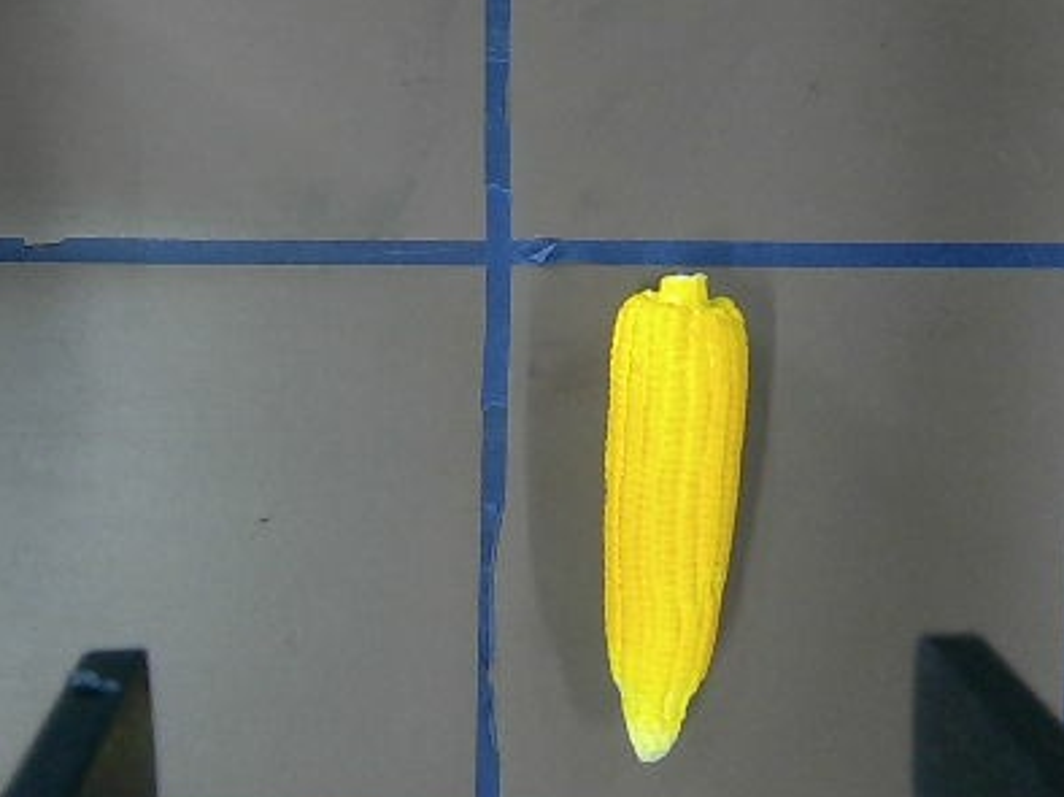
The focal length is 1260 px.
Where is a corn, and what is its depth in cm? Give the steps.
Pixel: (676, 406)
Opposite edges: (656, 761), (684, 275)
Span in pixels = √((684 - 656)² + (761 - 275)²) = 487 px
Physical span ≈ 19.1 cm
Distance from the camera = focal length × physical span / span in pixels = 1260 × 19.1 / 487 = 49.4 cm
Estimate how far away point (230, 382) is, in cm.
50.4
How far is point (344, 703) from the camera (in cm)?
51.1
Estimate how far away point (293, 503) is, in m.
0.507
